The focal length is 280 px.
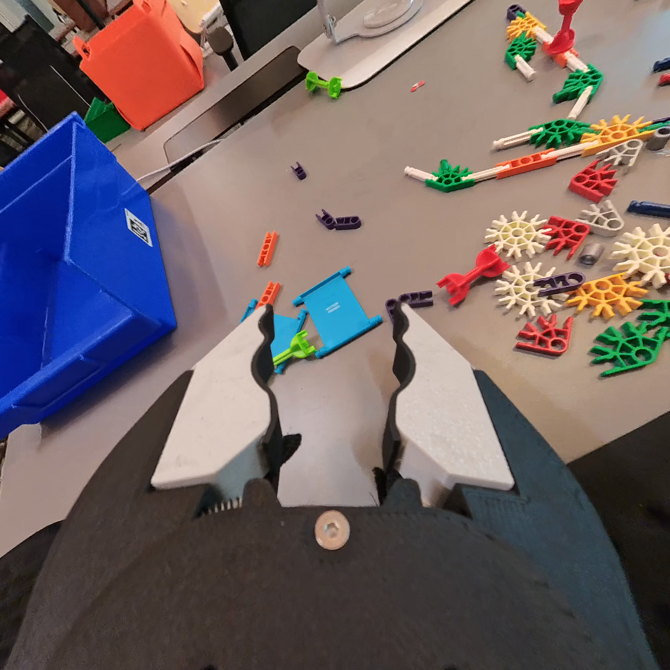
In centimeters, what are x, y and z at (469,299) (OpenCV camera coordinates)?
(9.0, -2.4, 18.9)

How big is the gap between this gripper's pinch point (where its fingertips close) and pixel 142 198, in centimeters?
37.3

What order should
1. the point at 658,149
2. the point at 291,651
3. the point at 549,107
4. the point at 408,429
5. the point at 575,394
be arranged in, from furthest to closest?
the point at 549,107 → the point at 658,149 → the point at 575,394 → the point at 408,429 → the point at 291,651

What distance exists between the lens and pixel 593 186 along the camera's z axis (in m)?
0.184

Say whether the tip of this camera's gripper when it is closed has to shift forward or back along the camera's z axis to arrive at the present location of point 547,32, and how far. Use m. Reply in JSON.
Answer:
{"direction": "forward", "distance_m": 0.105}

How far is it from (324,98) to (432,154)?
0.617ft

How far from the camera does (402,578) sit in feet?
0.143

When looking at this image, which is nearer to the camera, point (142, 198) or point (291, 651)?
point (291, 651)

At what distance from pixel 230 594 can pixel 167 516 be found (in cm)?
2.1

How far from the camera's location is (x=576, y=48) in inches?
9.40

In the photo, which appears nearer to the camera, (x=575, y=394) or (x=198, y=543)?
(x=198, y=543)

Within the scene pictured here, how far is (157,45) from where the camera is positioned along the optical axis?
44.65 inches

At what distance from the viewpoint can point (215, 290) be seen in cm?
28.0

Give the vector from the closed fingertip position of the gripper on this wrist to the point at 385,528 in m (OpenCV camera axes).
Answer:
(0.009, 0.049, -0.102)

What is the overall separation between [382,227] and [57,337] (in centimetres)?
40.4

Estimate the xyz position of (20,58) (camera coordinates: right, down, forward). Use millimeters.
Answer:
(-1948, -1714, 1743)

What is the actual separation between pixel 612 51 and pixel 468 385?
1.094ft

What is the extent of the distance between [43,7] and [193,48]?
5166mm

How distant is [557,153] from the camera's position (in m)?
0.200

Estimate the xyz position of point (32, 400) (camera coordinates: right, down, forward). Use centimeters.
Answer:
(-26.1, 5.7, 24.3)

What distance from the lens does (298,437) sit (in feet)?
0.634

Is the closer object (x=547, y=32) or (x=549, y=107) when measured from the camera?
(x=549, y=107)

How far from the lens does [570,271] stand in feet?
0.569

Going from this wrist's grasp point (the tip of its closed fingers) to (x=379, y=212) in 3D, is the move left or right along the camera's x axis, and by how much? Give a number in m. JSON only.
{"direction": "right", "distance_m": 0.039}

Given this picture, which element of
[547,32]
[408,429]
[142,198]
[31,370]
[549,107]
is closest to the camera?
[408,429]

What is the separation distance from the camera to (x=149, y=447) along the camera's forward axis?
0.220 feet

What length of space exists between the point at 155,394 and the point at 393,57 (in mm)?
440
